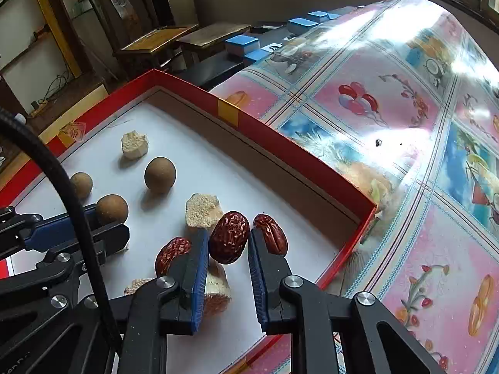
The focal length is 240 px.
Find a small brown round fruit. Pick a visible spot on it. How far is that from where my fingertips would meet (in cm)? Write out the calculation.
Where the fingertips would meet: at (226, 242), depth ~ 12.9 cm
Small brown round fruit: at (160, 173), depth ~ 16.5 cm
Ahead = object depth - fingertip depth = 16.5 - 12.9 = 3.6 cm
Right of the fingertips ~ -4.6 cm
Down from the fingertips ~ -3.9 cm
Straight-line distance = sqrt(ahead**2 + right**2 + down**2) = sqrt(3.6**2 + (-4.6)**2 + (-3.9)**2) = 7.0 cm
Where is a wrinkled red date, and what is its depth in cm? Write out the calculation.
Position in the image: (229, 236)
Edge pixels: (218, 261), (240, 214)
Size in pixels = sqrt((240 - 218)**2 + (261 - 214)**2) = 52 px
True size ~ 2.8 cm
Depth = focal length * true size / size in pixels = 240 * 2.8 / 52 = 12.9 cm
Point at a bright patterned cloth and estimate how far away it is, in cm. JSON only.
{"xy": [388, 91], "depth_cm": 20.4}
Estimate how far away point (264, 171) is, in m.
0.18
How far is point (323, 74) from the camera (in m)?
0.22
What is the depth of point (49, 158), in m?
0.04
